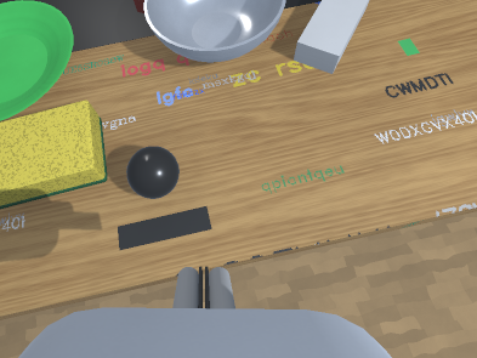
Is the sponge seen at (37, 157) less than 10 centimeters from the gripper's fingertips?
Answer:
Nope.
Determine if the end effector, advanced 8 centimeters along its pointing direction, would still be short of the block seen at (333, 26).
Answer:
Yep.
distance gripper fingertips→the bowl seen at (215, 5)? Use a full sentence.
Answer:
The bowl seen at (215, 5) lies roughly 32.1 centimeters from the fingertips.
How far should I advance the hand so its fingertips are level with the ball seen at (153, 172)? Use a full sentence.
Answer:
Ignoring sideways offset, the ball seen at (153, 172) is ahead of the fingertips along the gripper's pointing direction by 12.5 centimeters.
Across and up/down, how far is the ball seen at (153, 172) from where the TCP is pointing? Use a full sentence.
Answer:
The in-plane displacement between the gripper axis and the ball seen at (153, 172) amounts to 3.8 centimeters to the left and 2.9 centimeters up.
